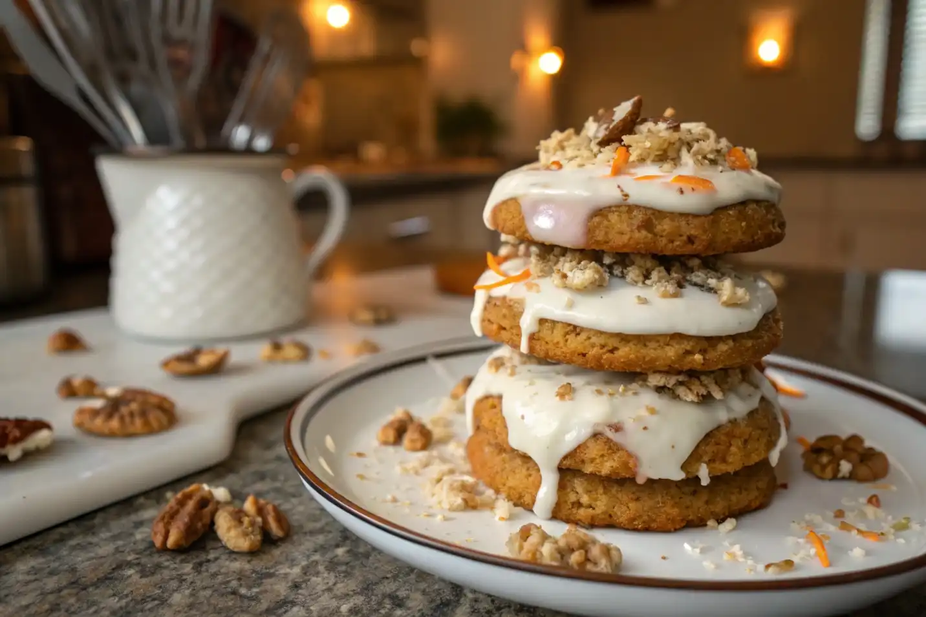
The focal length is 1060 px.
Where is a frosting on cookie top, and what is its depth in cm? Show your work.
Location: (613, 413)
Opposite edges: (466, 408), (782, 419)
Span in the image = √((782 - 466)² + (419 - 408)²) = 316 px
Real span ≈ 8.6 cm
Depth = focal length · real span / span in the image = 1060 · 8.6 / 316 = 28.8 cm
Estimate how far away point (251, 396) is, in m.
0.361
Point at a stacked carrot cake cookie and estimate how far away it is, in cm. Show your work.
Location: (629, 330)
Opposite edges: (621, 526), (636, 97)
Span in the image = √((636 - 621)² + (526 - 97)²) = 429 px
Real span ≈ 11.6 cm
Depth = focal length · real span / span in the image = 1060 · 11.6 / 429 = 28.7 cm
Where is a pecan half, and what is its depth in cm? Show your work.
Location: (127, 413)
Opposite edges: (74, 418), (174, 409)
Span in the image = √((174 - 74)² + (418 - 409)²) = 100 px
Real span ≈ 3.1 cm
Depth = focal length · real span / span in the image = 1060 · 3.1 / 100 = 32.9 cm
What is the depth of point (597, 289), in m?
0.285
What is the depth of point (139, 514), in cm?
28.8
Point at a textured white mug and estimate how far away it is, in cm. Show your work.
Location: (211, 243)
Opposite edges: (113, 247), (339, 238)
Span in the image = √((339 - 113)² + (247 - 238)²) = 226 px
Real span ≈ 9.0 cm
Depth = focal length · real span / span in the image = 1060 · 9.0 / 226 = 42.2 cm
